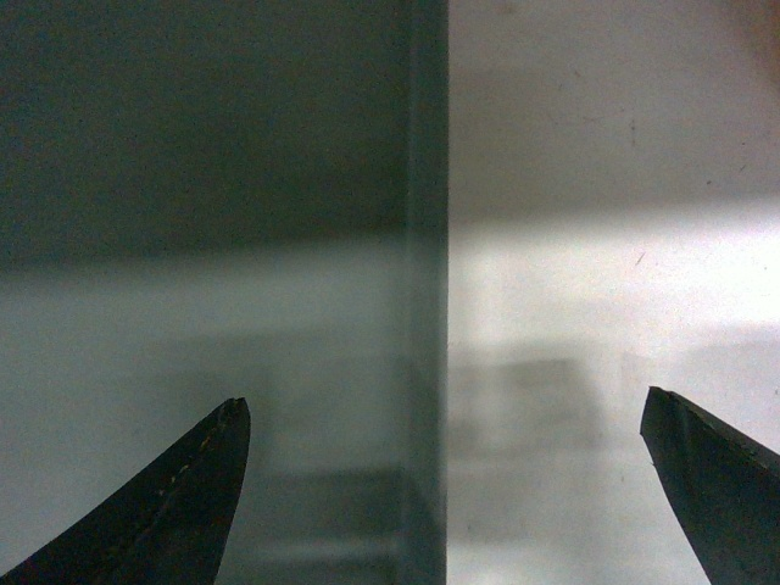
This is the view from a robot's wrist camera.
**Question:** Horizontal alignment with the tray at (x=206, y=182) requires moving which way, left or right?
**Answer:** Hmm, left.

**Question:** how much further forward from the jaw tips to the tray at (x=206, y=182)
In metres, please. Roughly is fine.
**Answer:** 0.05 metres.

